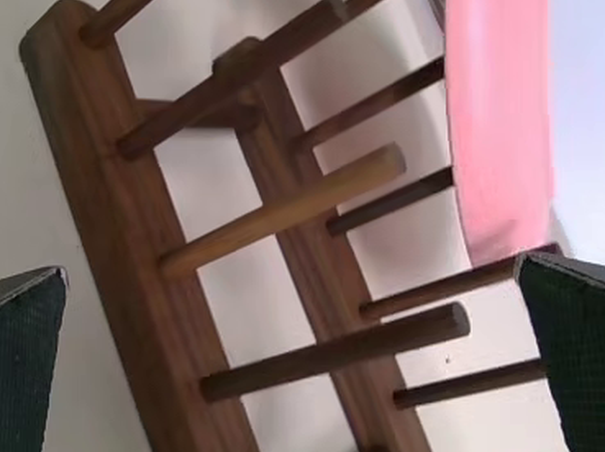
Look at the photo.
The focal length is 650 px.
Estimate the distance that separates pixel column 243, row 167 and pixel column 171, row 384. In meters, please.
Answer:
0.106
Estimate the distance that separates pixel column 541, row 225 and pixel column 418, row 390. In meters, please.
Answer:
0.082
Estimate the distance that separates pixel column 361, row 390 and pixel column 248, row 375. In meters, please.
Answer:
0.080
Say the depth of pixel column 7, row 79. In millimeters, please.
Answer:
181
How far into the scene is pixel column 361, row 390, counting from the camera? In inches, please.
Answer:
9.8
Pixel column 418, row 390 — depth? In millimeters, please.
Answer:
254
